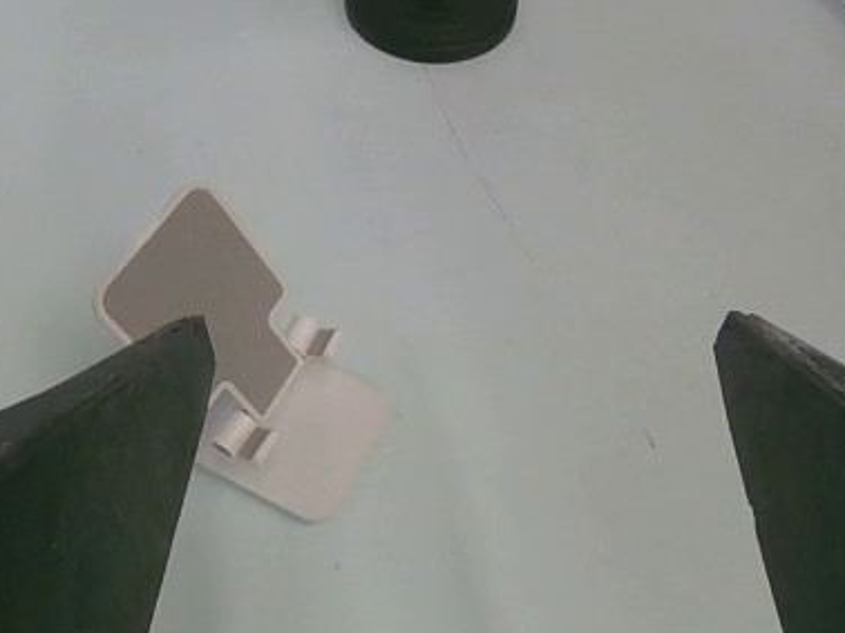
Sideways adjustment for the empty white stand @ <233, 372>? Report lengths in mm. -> Looks like 92 mm left.
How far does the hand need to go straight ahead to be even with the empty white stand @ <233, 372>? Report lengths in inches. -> Something like 3.5 in.
